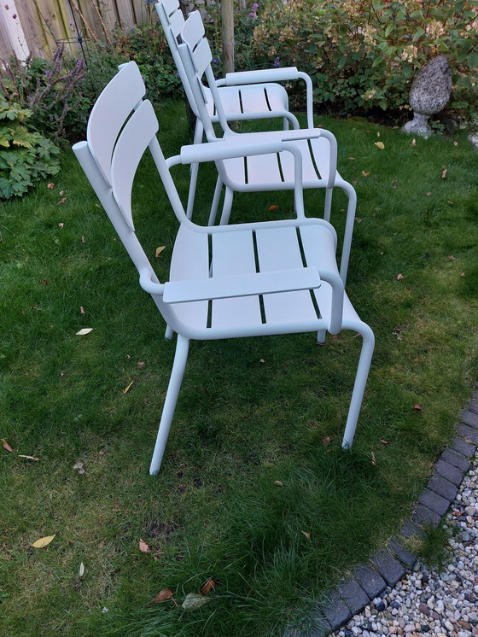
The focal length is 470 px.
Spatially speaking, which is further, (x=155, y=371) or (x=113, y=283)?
(x=113, y=283)

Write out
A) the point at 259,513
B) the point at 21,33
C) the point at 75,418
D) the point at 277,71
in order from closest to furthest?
the point at 259,513
the point at 75,418
the point at 277,71
the point at 21,33

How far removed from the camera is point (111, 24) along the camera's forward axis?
169 inches

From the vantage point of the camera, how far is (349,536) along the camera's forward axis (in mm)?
1485

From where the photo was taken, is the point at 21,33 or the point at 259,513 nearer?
the point at 259,513

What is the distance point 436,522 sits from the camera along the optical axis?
1.53 metres

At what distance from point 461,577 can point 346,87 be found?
3.76m

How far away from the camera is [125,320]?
2271 mm

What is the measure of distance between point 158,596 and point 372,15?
4.22 m

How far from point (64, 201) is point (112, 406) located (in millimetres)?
1679

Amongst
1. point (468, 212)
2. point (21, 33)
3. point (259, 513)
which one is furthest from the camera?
point (21, 33)

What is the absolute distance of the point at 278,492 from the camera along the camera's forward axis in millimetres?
1602

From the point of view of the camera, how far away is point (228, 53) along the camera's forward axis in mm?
3072

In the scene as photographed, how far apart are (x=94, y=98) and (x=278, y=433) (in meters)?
3.21

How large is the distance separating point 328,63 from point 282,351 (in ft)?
10.2

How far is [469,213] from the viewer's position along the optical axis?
2842mm

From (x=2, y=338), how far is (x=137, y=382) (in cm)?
72

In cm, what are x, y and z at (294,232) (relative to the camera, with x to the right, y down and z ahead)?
(20, -31, 171)

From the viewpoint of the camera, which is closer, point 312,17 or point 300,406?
point 300,406

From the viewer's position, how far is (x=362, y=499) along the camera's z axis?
1.59 metres

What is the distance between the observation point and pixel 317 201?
286 centimetres

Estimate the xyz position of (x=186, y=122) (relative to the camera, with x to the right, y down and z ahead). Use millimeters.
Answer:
(-416, -1552, 3717)

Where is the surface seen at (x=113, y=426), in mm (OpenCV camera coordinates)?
(-497, 429, 1865)
